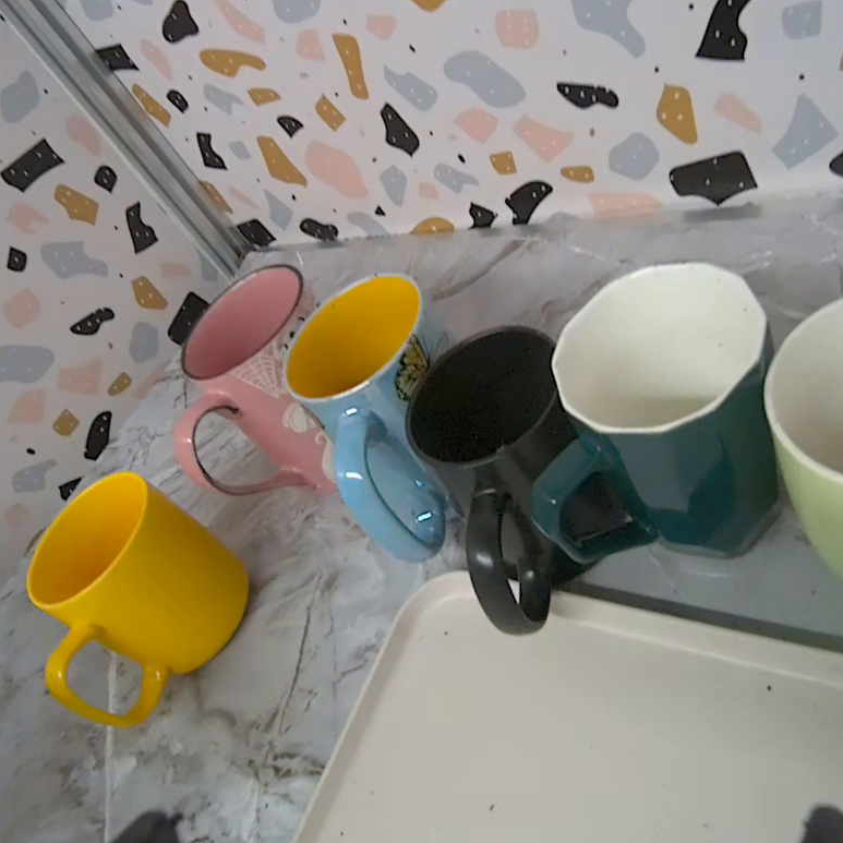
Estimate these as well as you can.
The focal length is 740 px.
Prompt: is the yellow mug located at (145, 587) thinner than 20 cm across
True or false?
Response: true

